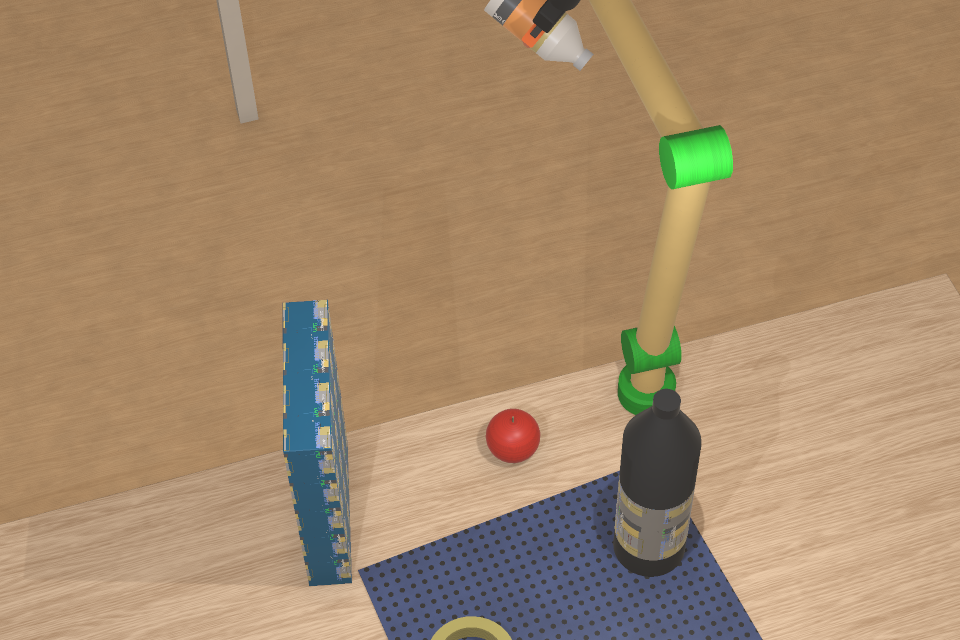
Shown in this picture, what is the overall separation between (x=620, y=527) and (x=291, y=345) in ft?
1.471

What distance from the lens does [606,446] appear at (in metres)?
2.195

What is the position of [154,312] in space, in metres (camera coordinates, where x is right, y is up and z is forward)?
(-0.650, 0.015, 3.425)

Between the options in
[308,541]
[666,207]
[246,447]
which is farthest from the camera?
[246,447]

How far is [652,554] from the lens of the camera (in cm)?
203.3

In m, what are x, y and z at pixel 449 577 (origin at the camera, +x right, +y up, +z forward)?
(-0.037, -0.312, 2.080)

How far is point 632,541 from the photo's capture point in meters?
2.026

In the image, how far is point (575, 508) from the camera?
213.7 centimetres

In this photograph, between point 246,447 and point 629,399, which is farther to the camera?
point 246,447

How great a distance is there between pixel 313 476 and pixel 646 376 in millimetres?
498

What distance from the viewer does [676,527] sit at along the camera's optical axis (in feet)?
6.551

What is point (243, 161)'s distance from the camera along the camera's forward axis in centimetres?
367.2

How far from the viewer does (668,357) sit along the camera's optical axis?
84.20 inches

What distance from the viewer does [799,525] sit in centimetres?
212.0

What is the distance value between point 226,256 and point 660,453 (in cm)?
180.1

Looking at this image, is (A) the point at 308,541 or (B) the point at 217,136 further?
(B) the point at 217,136

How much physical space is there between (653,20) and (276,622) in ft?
7.332

